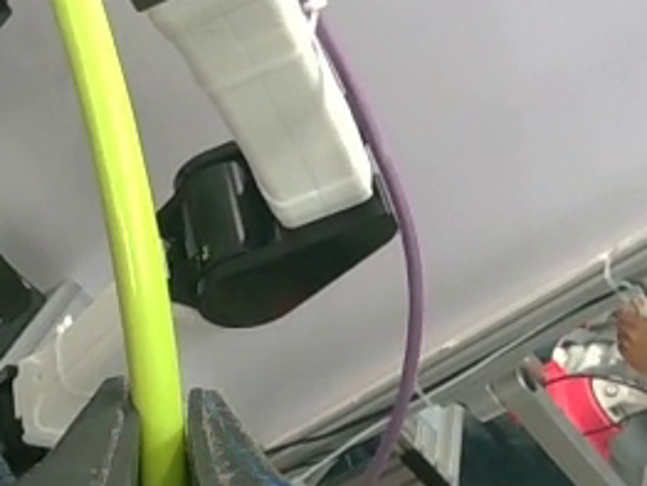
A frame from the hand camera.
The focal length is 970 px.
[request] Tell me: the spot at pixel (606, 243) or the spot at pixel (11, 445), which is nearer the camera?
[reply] The spot at pixel (11, 445).
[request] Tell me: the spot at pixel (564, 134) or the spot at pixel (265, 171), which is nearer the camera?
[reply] The spot at pixel (265, 171).
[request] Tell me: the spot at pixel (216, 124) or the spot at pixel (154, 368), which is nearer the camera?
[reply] The spot at pixel (154, 368).
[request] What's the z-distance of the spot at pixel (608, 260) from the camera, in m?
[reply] 0.878 m.
